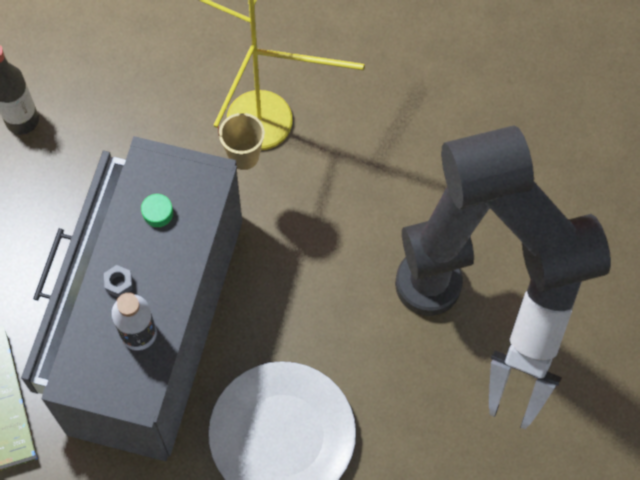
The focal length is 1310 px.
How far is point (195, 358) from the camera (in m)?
2.063
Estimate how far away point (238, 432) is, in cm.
205.9
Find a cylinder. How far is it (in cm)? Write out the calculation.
Position in the image: (157, 210)
Opposite edges: (157, 194), (157, 226)
Span in the image = 226 - 194 = 32 px
Actual span ≈ 5.0 cm
Distance from the camera = focal length × actual span / span in the image = 1310 × 5.0 / 32 = 204.7 cm
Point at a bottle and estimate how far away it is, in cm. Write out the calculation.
Position in the image: (134, 321)
Opposite edges: (116, 327), (151, 315)
Span in the image = √((151 - 116)² + (327 - 315)²) = 37 px
Actual span ≈ 5.1 cm
Distance from the camera = focal length × actual span / span in the image = 1310 × 5.1 / 37 = 180.6 cm
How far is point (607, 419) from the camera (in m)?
2.080
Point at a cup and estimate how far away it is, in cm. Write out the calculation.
Position in the image: (242, 139)
Opposite edges: (241, 113), (241, 169)
Span in the image = 169 - 113 = 56 px
Actual span ≈ 8.9 cm
Distance from the camera = focal length × actual span / span in the image = 1310 × 8.9 / 56 = 208.2 cm
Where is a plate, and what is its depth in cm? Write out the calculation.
Position in the image: (282, 426)
Opposite edges: (210, 421), (353, 421)
Span in the image = 353 - 210 = 143 px
Actual span ≈ 22.4 cm
Distance from the camera = focal length × actual span / span in the image = 1310 × 22.4 / 143 = 205.2 cm
